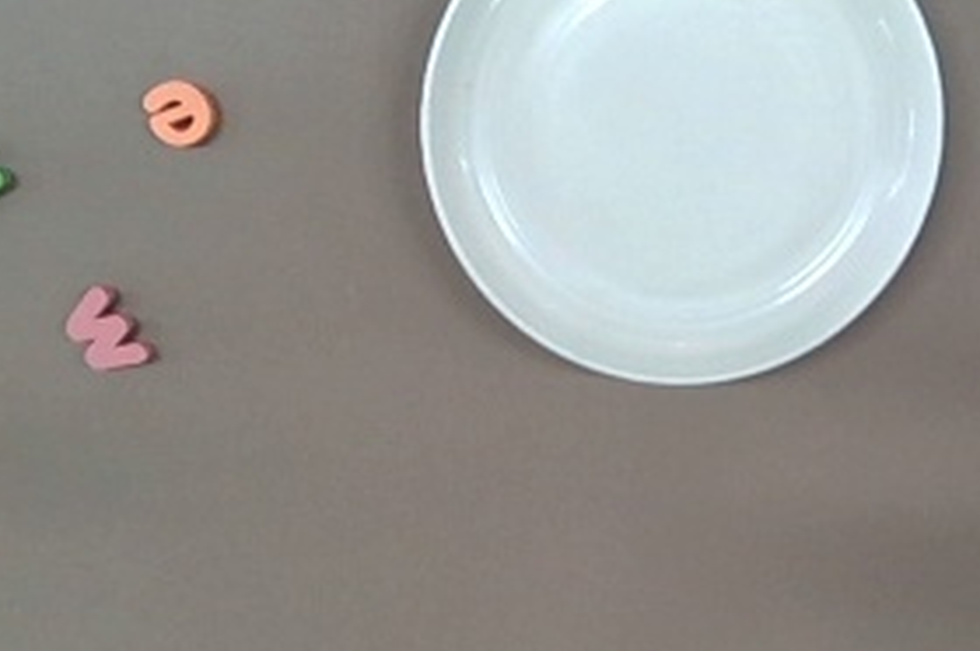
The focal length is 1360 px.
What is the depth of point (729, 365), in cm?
54.4
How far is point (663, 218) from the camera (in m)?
0.54
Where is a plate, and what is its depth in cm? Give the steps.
Location: (680, 113)
Opposite edges: (421, 122), (939, 122)
Size in pixels = 939 - 421 = 518 px
Physical size ≈ 19.8 cm
Depth = focal length · physical size / size in pixels = 1360 · 19.8 / 518 = 52.0 cm
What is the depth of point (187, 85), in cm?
54.0
